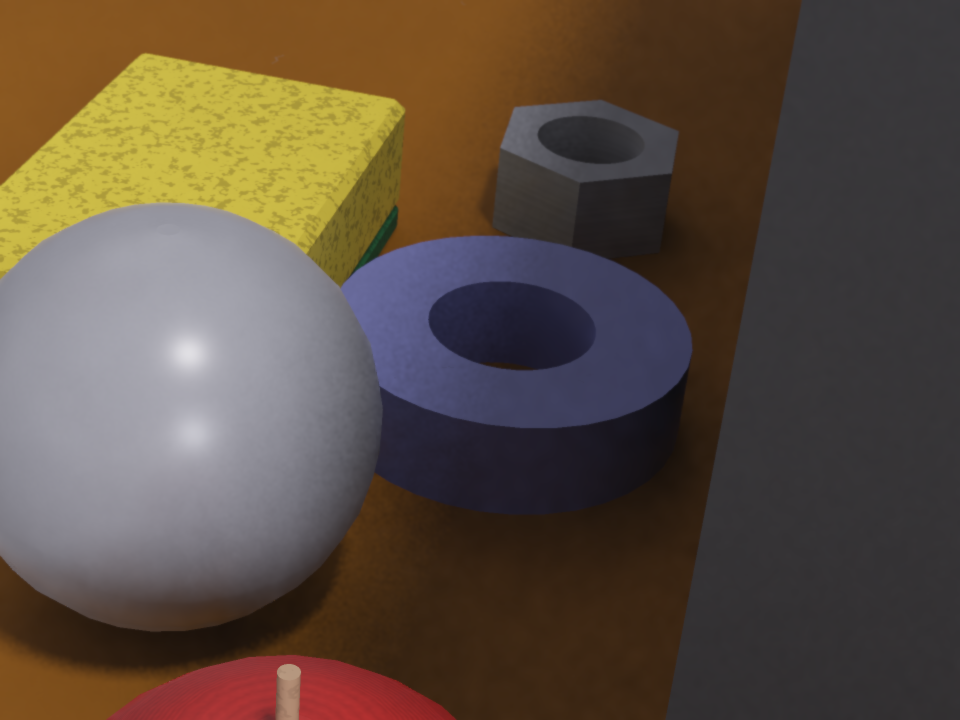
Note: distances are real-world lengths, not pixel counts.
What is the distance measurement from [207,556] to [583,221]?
0.16 metres

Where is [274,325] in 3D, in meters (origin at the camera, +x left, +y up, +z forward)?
(0.030, 0.005, 0.265)

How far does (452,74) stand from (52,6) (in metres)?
0.11

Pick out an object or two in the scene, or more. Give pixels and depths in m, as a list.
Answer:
- nut (582, 191): 0.399 m

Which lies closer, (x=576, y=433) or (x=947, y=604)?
(x=947, y=604)

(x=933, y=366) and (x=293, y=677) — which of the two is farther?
(x=293, y=677)

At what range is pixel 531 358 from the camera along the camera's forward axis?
1.215 feet

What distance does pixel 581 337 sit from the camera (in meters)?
0.36

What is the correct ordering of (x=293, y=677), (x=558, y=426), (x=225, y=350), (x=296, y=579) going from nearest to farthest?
(x=293, y=677)
(x=225, y=350)
(x=296, y=579)
(x=558, y=426)

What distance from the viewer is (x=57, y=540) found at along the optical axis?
0.26m

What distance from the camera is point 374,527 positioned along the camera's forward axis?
32.3cm

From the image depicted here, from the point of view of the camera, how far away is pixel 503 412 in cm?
32.3

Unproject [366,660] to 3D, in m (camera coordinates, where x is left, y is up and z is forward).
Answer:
(0.018, -0.048, 0.294)

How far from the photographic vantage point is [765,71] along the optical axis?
0.51m

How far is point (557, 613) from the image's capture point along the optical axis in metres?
0.31

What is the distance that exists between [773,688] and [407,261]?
0.20 m

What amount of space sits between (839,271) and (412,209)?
27.5cm

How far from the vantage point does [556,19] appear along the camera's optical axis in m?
0.53
